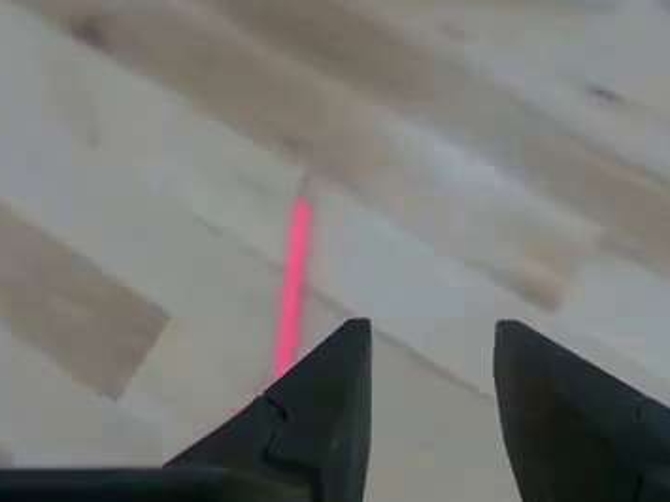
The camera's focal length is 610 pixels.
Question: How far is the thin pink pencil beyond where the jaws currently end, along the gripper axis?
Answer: 17.4cm

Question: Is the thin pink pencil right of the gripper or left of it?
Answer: Left

